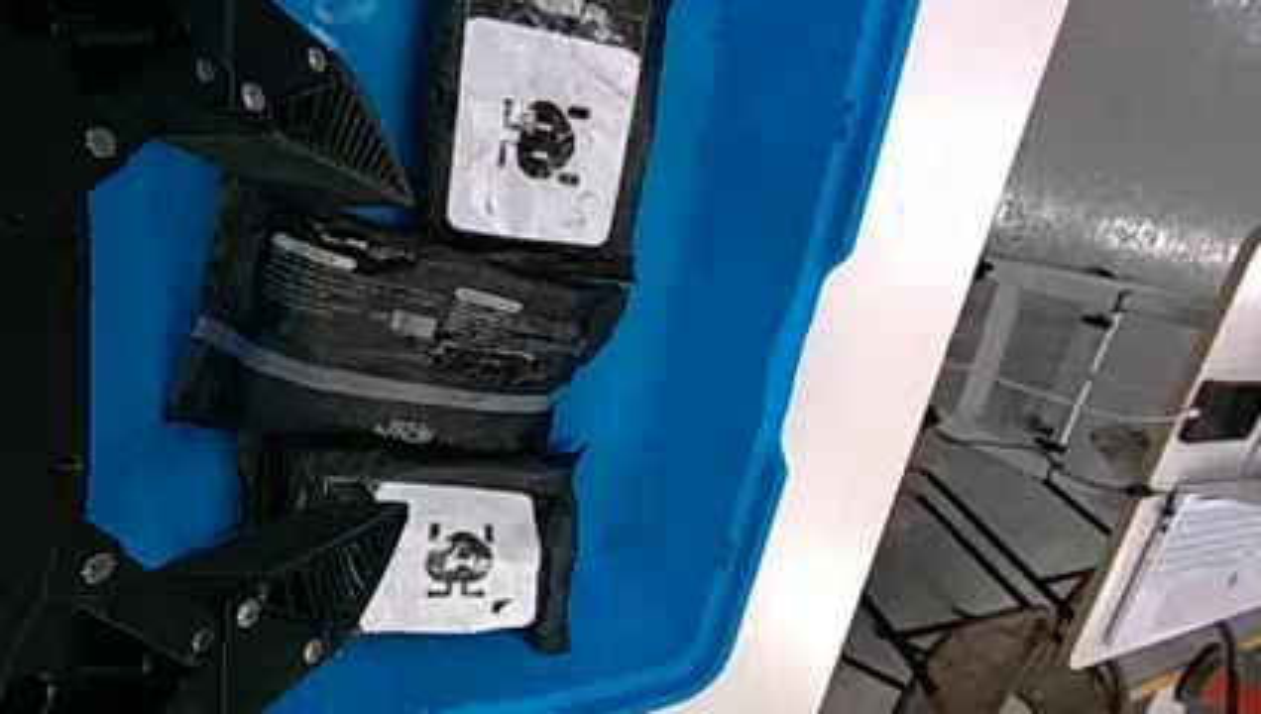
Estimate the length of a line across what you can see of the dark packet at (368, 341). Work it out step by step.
Physical size: about 12.2 cm
Edges: (203, 298), (557, 390)
Size in the image = sqrt((557 - 203)^2 + (390 - 298)^2) = 366 px
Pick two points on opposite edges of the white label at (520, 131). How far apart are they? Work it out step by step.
Physical size: about 5.7 cm
Edges: (458, 121), (626, 149)
Size in the image = sqrt((626 - 458)^2 + (149 - 121)^2) = 170 px
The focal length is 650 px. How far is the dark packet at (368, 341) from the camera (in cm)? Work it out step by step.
Depth = focal length * physical size / size in the image = 650 * 12.2 / 366 = 21.7 cm
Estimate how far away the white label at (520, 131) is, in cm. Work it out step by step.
Depth = focal length * physical size / size in the image = 650 * 5.7 / 170 = 21.8 cm
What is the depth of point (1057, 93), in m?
1.540
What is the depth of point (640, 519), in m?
0.317
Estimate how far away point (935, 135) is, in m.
0.340
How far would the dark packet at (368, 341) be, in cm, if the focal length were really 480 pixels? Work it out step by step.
Depth = focal length * physical size / size in the image = 480 * 12.2 / 366 = 16.0 cm
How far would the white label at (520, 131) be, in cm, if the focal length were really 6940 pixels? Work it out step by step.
Depth = focal length * physical size / size in the image = 6940 * 5.7 / 170 = 232.7 cm
